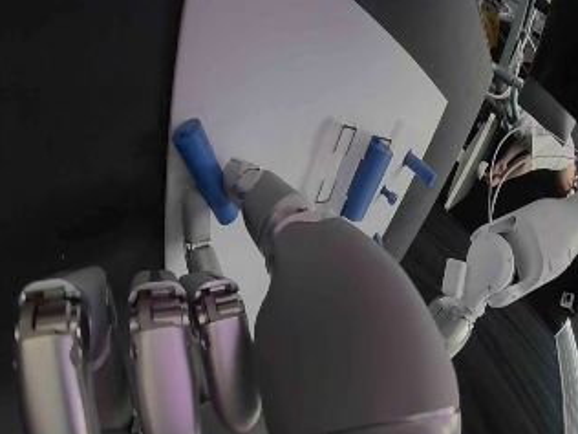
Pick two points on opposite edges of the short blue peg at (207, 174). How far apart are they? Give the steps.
Real size ≈ 5.4 cm
Opposite edges: (182, 123), (232, 223)
Size in pixels = √((232 - 182)² + (223 - 123)²) = 112 px
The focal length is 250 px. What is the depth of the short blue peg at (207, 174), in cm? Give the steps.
Distance = focal length × real size / size in pixels = 250 × 5.4 / 112 = 12.1 cm
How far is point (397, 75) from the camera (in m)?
0.185
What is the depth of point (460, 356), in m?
1.076
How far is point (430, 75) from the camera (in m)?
0.228
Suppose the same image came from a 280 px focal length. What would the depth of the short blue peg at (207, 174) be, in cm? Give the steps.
Distance = focal length × real size / size in pixels = 280 × 5.4 / 112 = 13.5 cm
